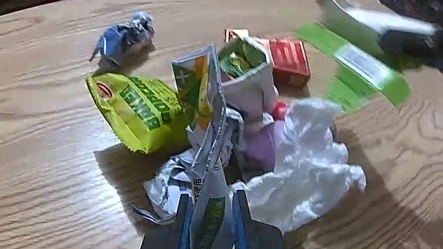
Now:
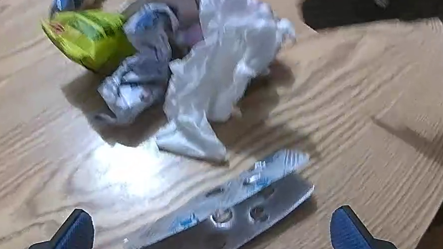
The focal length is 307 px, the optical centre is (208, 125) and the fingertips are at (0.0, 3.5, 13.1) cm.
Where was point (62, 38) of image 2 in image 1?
[109, 108]
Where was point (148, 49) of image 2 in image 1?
[207, 153]
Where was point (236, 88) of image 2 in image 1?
[293, 224]
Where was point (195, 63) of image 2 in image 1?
[259, 190]
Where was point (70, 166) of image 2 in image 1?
out of view
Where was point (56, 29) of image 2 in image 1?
[103, 92]
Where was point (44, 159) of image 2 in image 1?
[68, 237]
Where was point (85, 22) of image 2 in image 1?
[139, 96]
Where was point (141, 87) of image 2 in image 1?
[190, 190]
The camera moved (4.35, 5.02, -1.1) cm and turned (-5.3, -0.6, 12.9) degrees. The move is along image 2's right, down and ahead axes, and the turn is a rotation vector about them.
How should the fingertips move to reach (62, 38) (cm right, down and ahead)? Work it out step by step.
Same point in image 1: (109, 108)
Lens distortion: too large to triangulate
Depth by eye ≈ 20.1 cm
Right of the camera ≈ -10.8 cm
Down from the camera ≈ -6.4 cm
Offset = (right, down, depth) − fingertips = (-10.8, -6.4, 20.1) − (0.0, 3.5, 13.1) = (-10.8, -9.9, 7.0) cm
Between the fingers? no
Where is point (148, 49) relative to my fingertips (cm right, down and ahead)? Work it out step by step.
Same point in image 1: (207, 153)
Lens distortion: small
Without the rotation = (207, 153) rotated by (5.3, 0.6, -12.9) degrees = (213, 124)
Parallax in y = 124 − 49 = 75 px
Pixels from centre = 124 − 125 = -1 px
Depth = (focal length × move down − pixels from centre × move ahead) / parallax = (307 × 5.02 − (-1) × (-1.1)) / 75 = (1541.14 − 1.1) / 75 = 1540.04 / 75 = 20.5 cm
Right of the camera ≈ -4.2 cm
Down from the camera ≈ -5.3 cm
Offset = (right, down, depth) − fingertips = (-4.2, -5.3, 20.5) − (0.0, 3.5, 13.1) = (-4.2, -8.8, 7.4) cm
Between the fingers? no
